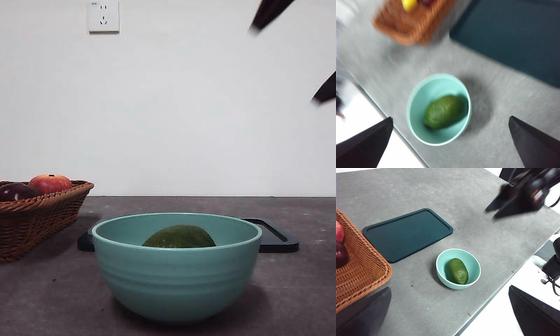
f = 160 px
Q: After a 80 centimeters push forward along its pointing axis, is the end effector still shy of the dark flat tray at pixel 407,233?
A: no
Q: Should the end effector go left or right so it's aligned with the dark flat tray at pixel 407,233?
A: left
